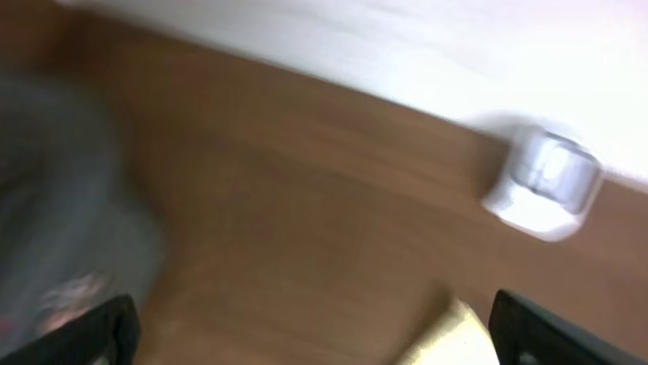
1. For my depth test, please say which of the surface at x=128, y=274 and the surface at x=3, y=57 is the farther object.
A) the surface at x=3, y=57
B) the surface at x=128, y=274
A
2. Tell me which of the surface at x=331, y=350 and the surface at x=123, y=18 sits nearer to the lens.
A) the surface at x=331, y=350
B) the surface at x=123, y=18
A
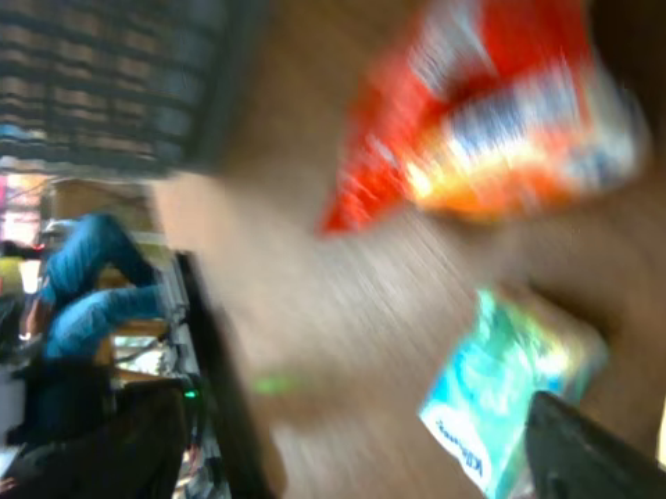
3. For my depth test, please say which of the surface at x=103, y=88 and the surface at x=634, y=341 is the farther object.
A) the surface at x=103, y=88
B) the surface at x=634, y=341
A
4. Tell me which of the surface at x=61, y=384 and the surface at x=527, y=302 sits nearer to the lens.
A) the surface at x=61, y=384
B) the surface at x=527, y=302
B
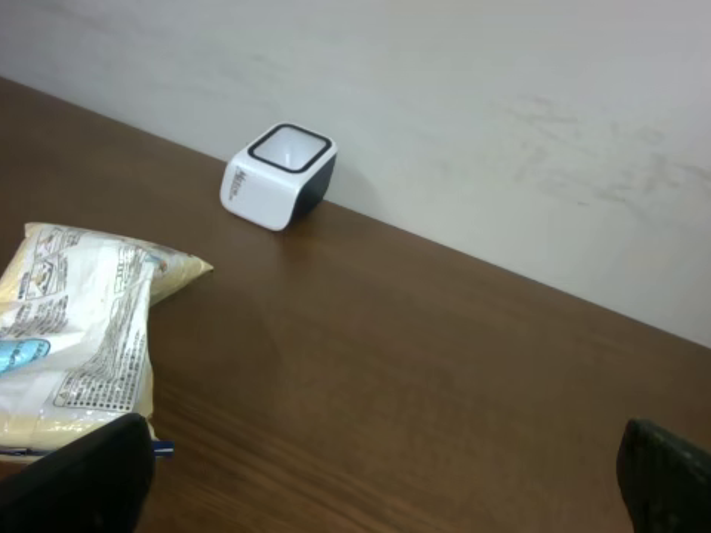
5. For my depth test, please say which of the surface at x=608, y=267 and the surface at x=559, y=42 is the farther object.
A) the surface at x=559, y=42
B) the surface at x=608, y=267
B
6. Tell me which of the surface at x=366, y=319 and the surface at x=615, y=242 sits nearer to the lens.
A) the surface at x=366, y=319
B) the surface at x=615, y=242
A
